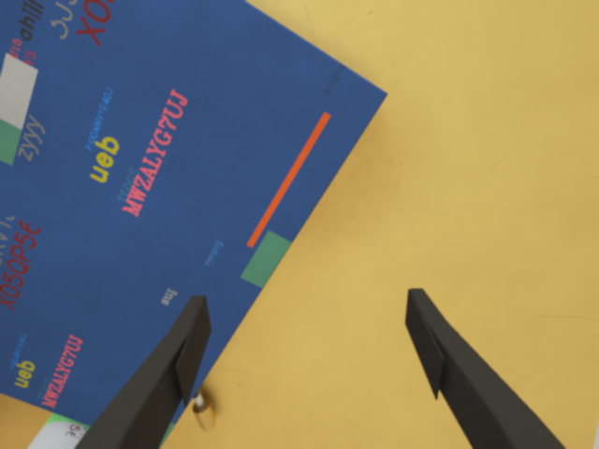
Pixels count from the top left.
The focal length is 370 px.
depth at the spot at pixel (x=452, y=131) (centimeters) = 18
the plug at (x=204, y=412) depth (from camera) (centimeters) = 25
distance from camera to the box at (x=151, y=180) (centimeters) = 17
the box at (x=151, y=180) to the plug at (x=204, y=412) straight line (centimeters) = 17
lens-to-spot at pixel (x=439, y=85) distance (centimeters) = 17
